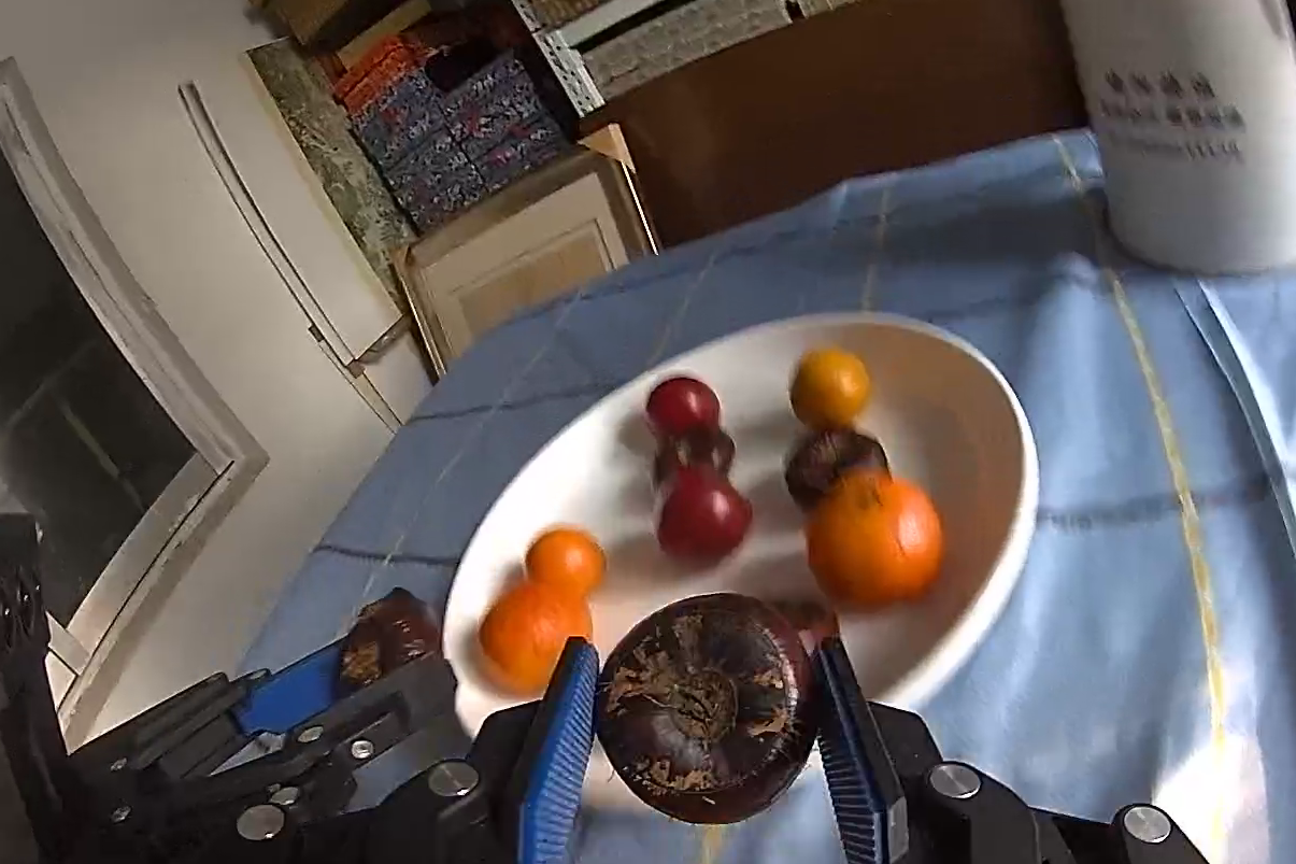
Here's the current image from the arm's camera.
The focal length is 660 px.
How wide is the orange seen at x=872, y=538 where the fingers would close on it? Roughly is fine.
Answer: 4 cm
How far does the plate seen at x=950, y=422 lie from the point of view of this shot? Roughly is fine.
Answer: 26 cm
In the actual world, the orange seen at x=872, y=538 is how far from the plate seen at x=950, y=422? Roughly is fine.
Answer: 9 cm
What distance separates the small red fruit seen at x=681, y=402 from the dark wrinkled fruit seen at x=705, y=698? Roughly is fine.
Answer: 23 cm
